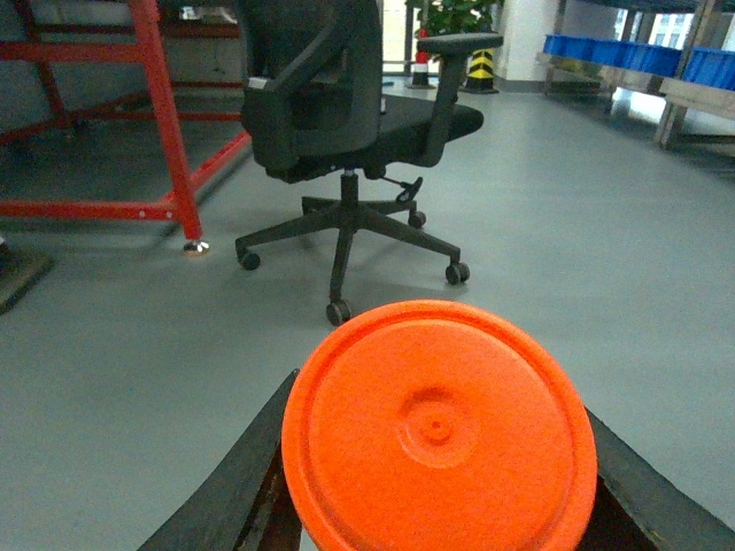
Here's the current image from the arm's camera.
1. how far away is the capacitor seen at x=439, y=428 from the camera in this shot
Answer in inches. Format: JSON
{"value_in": 2.6}
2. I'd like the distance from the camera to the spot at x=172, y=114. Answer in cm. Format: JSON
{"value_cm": 119.7}
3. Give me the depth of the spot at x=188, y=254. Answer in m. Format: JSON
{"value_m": 1.394}
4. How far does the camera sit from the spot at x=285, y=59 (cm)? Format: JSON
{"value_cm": 101.8}
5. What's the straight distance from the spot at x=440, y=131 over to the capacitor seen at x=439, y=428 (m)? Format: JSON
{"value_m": 1.040}
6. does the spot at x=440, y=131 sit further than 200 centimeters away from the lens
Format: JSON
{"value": false}
